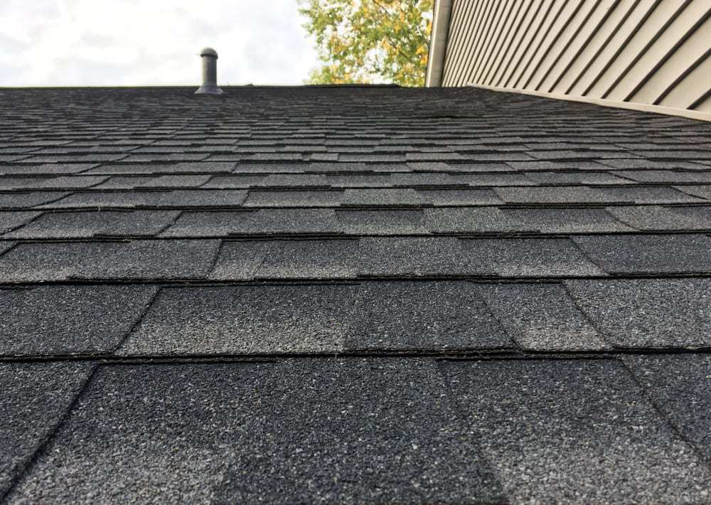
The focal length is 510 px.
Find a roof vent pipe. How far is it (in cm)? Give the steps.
Position in the image: (209, 72)
Edges: (209, 48), (209, 94)
Size in the image = 94 - 48 = 46 px
Actual size ≈ 30.0 cm
Depth = focal length * actual size / size in the image = 510 * 30.0 / 46 = 332.6 cm
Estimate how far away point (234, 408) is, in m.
0.44
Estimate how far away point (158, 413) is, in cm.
43.9
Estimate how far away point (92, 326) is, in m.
0.55
